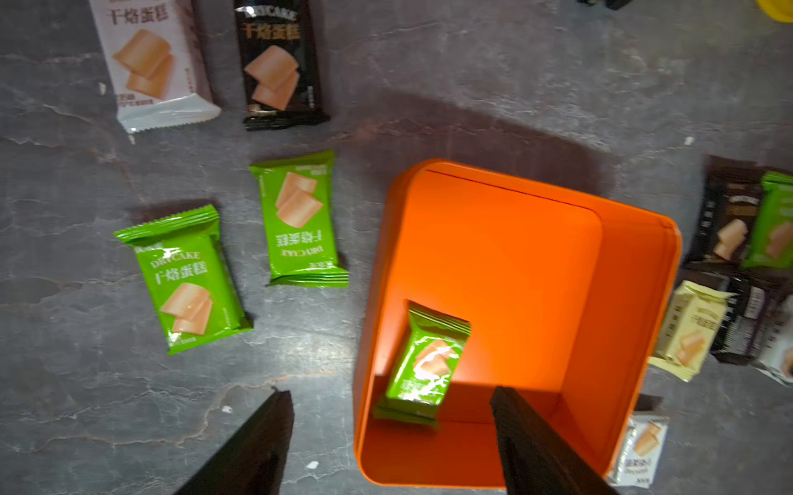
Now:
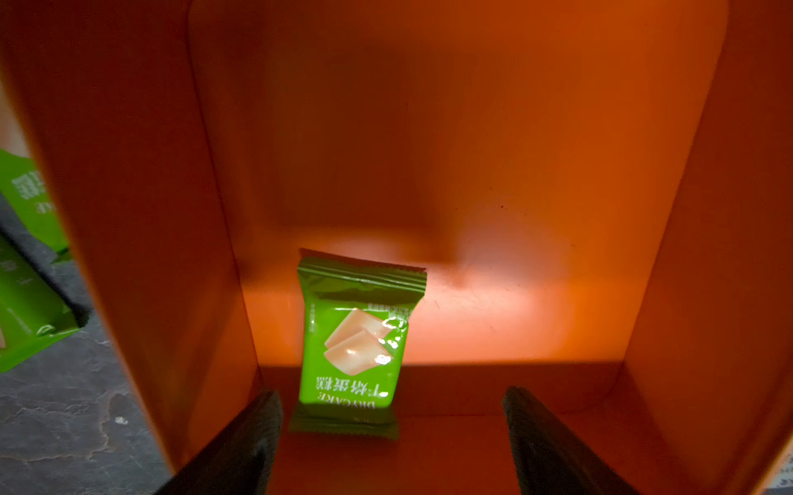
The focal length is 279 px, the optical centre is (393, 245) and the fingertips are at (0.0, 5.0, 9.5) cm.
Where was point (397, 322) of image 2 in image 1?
[457, 348]
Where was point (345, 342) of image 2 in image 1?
[427, 358]
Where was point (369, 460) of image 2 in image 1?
[423, 441]
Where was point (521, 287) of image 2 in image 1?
[514, 344]
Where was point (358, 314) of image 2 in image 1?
[439, 341]
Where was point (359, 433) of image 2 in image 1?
[416, 422]
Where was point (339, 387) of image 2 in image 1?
[413, 388]
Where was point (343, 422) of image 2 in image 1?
[407, 414]
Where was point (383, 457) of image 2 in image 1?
[428, 440]
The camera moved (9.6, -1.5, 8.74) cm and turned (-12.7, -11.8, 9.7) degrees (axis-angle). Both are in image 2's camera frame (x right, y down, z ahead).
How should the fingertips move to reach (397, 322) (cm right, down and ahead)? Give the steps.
Match in image 1: (457, 348)
Lens distortion: small
With the camera's turn undone = (457, 348) rotated by (12.7, 11.8, -9.7) degrees = (528, 270)
Parallax in x = 528 - 397 = 131 px
Pixels from centre = 528 - 393 = 135 px
Depth = (focal length * move right - pixels from centre * move ahead) / parallax = (279 * 9.6 - 135 * 8.74) / 131 = (2678.4 - 1179.9) / 131 = 1498.5 / 131 = 11.4 cm
Right of the camera ≈ 0.1 cm
Down from the camera ≈ 2.9 cm
From the fingertips = (right, down, depth) - fingertips = (0.1, 2.9, 11.4) - (0.0, 5.0, 9.5) = (0.1, -2.1, 1.9) cm
Would closing now pinch that exact spot? no
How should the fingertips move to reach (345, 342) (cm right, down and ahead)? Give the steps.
Match in image 1: (427, 358)
Lens distortion: small
With the camera's turn undone = (427, 358) rotated by (12.7, 11.8, -9.7) degrees = (497, 283)
Parallax in x = 497 - 345 = 152 px
Pixels from centre = 497 - 393 = 104 px
Depth = (focal length * move right - pixels from centre * move ahead) / parallax = (279 * 9.6 - 104 * 8.74) / 152 = (2678.4 - 908.96) / 152 = 1769.44 / 152 = 11.6 cm
Right of the camera ≈ -2.0 cm
Down from the camera ≈ 3.8 cm
From the fingertips = (right, down, depth) - fingertips = (-2.0, 3.8, 11.6) - (0.0, 5.0, 9.5) = (-2.0, -1.2, 2.1) cm
Would closing now pinch that exact spot? no
